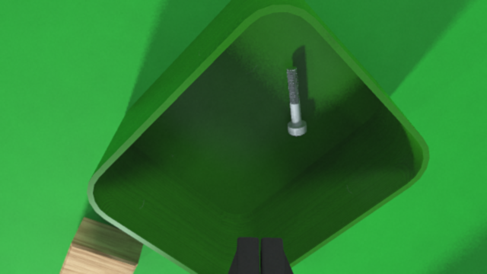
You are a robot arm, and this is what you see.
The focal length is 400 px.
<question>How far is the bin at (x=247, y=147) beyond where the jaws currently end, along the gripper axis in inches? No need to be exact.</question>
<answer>4 inches.</answer>
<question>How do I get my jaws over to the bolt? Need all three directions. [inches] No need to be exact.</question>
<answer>Right 1 inch, then up 0 inches, then forward 4 inches.</answer>
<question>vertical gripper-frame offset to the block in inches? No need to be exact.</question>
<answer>Down 4 inches.</answer>
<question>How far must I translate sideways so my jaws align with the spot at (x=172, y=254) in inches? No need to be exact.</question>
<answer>Left 2 inches.</answer>
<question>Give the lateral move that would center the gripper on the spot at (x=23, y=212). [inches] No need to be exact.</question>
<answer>Left 7 inches.</answer>
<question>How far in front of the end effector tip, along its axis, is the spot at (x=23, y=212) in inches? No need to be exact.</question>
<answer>4 inches.</answer>
